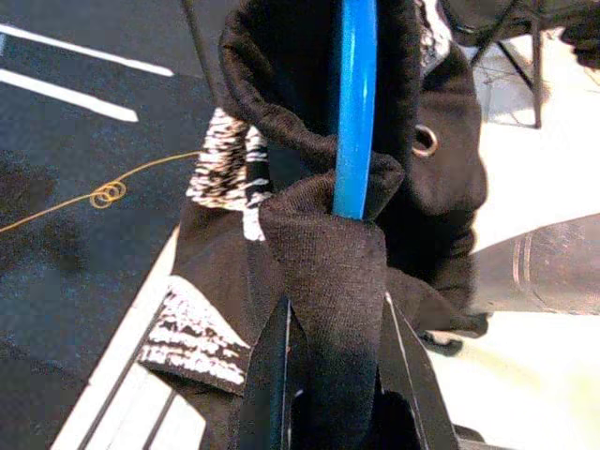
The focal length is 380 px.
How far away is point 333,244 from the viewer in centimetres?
6.8

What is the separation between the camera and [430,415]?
0.063 m

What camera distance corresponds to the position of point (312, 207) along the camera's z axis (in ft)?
0.251

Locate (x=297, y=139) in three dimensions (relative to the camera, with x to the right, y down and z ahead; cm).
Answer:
(-0.1, -2.1, 9.6)

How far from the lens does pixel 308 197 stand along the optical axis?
0.253 ft

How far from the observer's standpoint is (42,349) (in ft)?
2.755

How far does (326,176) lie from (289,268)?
0.021 meters

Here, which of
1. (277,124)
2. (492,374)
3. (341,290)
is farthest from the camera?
(492,374)

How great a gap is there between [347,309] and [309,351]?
11mm

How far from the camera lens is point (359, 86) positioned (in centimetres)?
6.9

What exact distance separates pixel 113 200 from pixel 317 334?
3.497 feet

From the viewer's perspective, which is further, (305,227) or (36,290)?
(36,290)

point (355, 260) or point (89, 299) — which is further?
point (89, 299)

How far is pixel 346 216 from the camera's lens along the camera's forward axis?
0.076 meters

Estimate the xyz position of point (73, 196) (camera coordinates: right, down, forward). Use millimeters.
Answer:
(-616, -74, 1019)

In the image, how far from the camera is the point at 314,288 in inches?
2.69

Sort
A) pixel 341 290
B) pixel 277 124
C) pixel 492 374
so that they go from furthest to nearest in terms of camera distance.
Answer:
pixel 492 374, pixel 277 124, pixel 341 290

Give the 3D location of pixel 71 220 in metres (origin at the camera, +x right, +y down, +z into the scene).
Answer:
(-0.605, -0.008, 0.992)

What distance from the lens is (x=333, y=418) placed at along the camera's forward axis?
2.65 inches

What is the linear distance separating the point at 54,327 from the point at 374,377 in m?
1.002

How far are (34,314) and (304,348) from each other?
3.393 feet

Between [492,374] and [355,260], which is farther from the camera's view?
[492,374]

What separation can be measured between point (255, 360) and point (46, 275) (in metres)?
1.050
